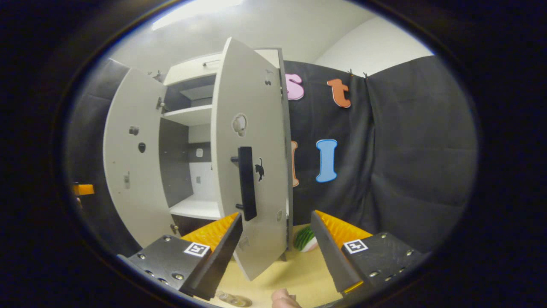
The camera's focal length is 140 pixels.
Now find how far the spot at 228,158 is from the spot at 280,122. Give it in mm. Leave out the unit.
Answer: 238
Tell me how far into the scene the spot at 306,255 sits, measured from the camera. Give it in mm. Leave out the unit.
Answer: 515
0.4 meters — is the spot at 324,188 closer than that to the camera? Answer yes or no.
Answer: no
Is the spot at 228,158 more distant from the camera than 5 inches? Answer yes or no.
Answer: yes
